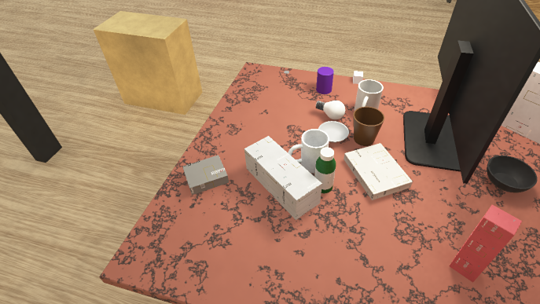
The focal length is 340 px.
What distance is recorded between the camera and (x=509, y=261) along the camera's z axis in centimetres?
67.4

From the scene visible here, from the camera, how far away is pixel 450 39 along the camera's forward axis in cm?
90.7

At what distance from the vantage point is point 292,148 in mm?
819

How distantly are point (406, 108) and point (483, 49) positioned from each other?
37.3 centimetres

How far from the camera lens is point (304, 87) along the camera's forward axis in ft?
3.685

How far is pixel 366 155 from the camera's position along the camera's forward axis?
86.3 centimetres

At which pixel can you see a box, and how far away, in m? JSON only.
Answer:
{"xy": [485, 243], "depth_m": 0.574}

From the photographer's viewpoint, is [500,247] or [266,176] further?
[266,176]

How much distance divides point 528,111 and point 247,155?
75.4cm

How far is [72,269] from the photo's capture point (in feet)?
4.455

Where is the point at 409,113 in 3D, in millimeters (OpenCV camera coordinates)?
(414, -114, 995)

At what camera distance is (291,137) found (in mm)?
956

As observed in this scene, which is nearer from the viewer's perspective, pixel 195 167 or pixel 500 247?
pixel 500 247

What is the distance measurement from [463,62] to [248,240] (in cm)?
60.8

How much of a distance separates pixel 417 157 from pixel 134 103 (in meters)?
1.715

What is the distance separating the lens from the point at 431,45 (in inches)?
97.77

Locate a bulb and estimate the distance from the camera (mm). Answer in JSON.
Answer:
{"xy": [332, 108], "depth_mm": 965}

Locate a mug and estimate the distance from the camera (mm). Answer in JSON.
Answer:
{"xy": [310, 152], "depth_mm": 810}

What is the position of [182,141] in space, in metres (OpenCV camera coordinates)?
(-0.467, -0.055, 1.845)

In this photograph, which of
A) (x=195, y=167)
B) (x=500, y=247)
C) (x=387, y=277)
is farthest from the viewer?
(x=195, y=167)
